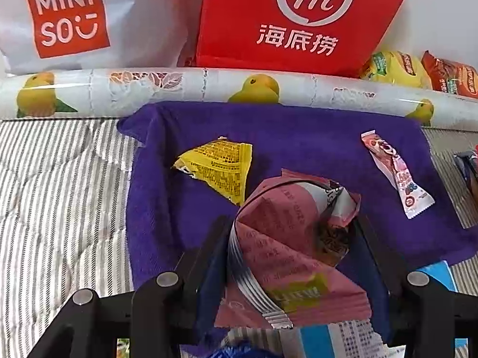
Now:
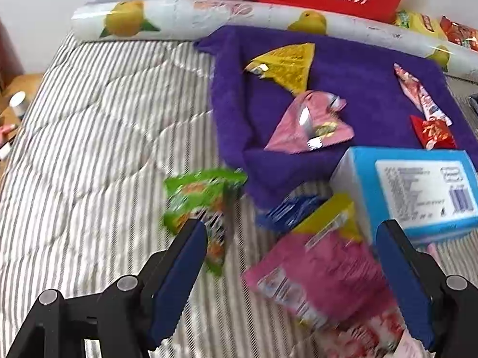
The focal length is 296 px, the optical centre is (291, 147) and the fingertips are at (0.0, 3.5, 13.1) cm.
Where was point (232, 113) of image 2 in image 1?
[148, 240]
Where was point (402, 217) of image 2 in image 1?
out of view
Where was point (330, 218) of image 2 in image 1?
out of view
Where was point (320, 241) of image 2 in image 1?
out of view
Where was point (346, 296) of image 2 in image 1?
out of view
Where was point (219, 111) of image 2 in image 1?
[133, 238]
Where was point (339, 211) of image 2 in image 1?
out of view
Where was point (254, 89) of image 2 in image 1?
[184, 193]
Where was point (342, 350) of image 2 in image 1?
out of view
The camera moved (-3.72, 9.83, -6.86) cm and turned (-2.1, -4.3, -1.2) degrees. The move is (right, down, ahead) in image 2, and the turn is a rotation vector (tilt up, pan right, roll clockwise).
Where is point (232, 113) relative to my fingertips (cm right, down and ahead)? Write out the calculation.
Same point in image 1: (148, 240)
Lens distortion: too large to triangulate
Estimated depth ≈ 26.9 cm
Right of the camera ≈ -5.6 cm
Down from the camera ≈ -3.2 cm
Offset = (right, down, depth) - fingertips = (-5.6, -3.2, 26.9) - (0.0, 3.5, 13.1) = (-5.6, -6.7, 13.8) cm
Between the fingers? no
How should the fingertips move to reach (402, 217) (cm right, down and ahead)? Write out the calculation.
Same point in image 1: out of view, so can't triangulate
Estimated depth ≈ 22.4 cm
Right of the camera ≈ 9.0 cm
Down from the camera ≈ 5.7 cm
Offset = (right, down, depth) - fingertips = (9.0, 5.7, 22.4) - (0.0, 3.5, 13.1) = (9.0, 2.2, 9.3) cm
Between the fingers? no
